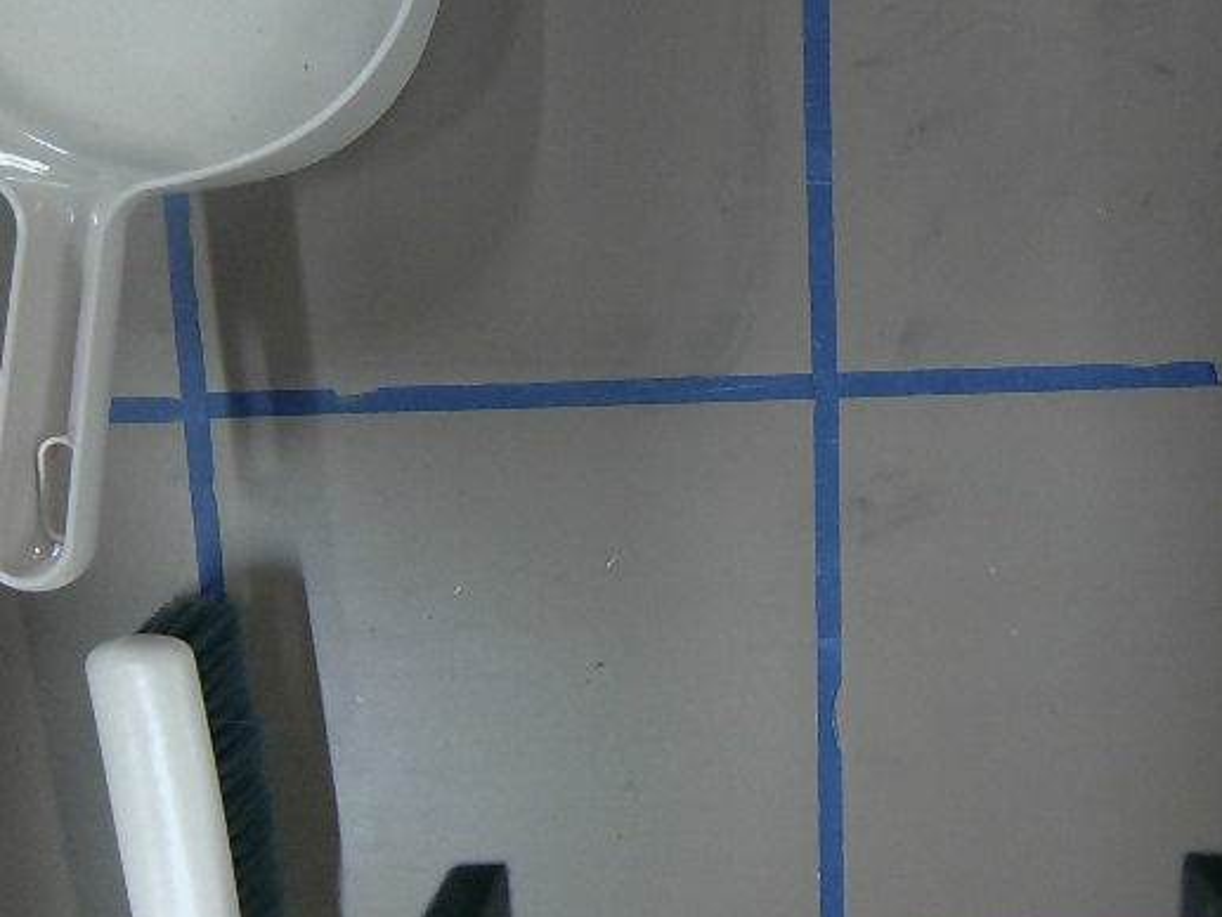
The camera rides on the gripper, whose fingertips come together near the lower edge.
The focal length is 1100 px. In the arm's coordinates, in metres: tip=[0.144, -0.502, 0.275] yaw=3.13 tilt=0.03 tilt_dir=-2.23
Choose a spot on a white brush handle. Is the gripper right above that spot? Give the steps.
White brush handle: at (145, 681)
Spot straight below the gripper: (783, 579)
Offset right in the picture ≈ -0.228 m
Offset up in the picture ≈ -0.023 m
Picture right, in the arm's axes = (cos(yaw), sin(yaw)) = (cos(3.13), sin(3.13)) = (-1.000, 0.012)
Picture up, in the arm's axes = (-sin(yaw), cos(yaw)) = (-0.012, -1.000)
Move = offset right · picture right + offset up · picture up = -0.228 · (-1.000, 0.012) + (-0.023) · (-0.012, -1.000) = (0.228, 0.020) m
New position = tip + move = (0.144, -0.502) + (0.228, 0.020) = (0.372, -0.482) m
Length of the move = √(0.228² + 0.020²) = 0.229 m
Lined up (within 0.02 m)? 0.229 ≥ 0.02, so no
